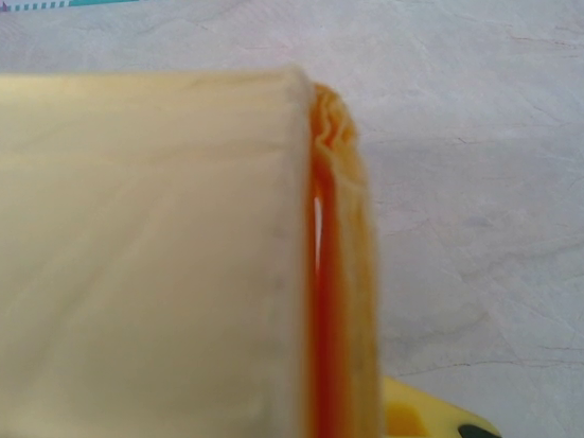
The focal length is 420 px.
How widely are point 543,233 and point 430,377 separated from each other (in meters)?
0.098

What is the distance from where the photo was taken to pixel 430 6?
1.109 ft

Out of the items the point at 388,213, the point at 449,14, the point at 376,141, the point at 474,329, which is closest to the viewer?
the point at 474,329

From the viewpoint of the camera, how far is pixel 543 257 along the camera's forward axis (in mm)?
207

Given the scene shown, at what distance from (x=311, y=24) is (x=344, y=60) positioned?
61 millimetres

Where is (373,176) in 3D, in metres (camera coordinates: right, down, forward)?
(0.050, -0.026, 0.254)

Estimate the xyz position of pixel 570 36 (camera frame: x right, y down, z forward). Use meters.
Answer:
(0.198, -0.130, 0.289)

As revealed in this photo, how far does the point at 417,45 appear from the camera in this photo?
0.315 meters

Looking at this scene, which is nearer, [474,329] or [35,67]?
[474,329]

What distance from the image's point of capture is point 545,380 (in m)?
0.176

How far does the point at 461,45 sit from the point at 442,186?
0.133 meters

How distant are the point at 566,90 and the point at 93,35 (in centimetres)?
41.1

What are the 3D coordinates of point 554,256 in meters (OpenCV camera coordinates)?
(0.133, 0.019, 0.206)

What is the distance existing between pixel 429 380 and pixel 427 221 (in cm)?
8.6

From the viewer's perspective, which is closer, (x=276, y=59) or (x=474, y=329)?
(x=474, y=329)

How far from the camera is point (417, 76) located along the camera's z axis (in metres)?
0.296

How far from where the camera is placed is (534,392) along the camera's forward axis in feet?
0.572

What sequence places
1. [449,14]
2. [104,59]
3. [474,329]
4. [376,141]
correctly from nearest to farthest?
1. [474,329]
2. [376,141]
3. [449,14]
4. [104,59]

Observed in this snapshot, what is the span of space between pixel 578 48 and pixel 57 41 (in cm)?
45.5

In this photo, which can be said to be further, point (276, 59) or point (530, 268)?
point (276, 59)

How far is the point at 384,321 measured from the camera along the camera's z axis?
204mm

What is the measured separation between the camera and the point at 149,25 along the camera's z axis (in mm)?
402

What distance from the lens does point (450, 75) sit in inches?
11.42
